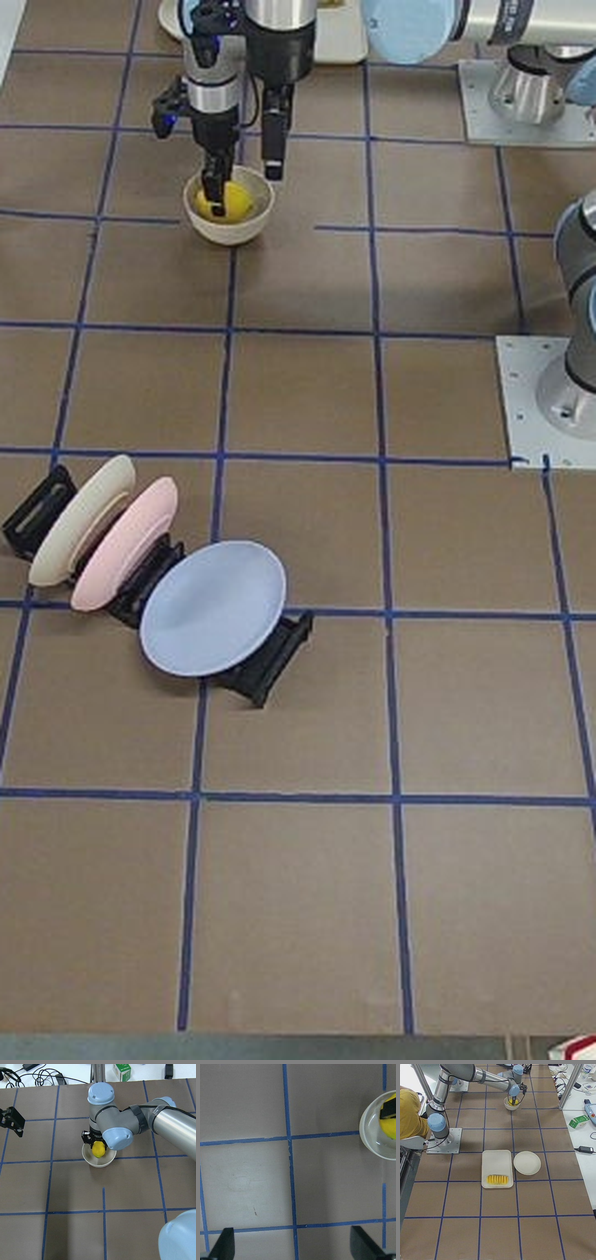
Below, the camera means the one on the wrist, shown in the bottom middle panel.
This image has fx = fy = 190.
In your own frame, how far and which ways do you need to move to touch the bowl at x=373, y=1143? Use a full sentence. -> Relative to the jaws and in their own frame, the bowl at x=373, y=1143 is 231 mm to the right, 69 mm up and 331 mm forward.
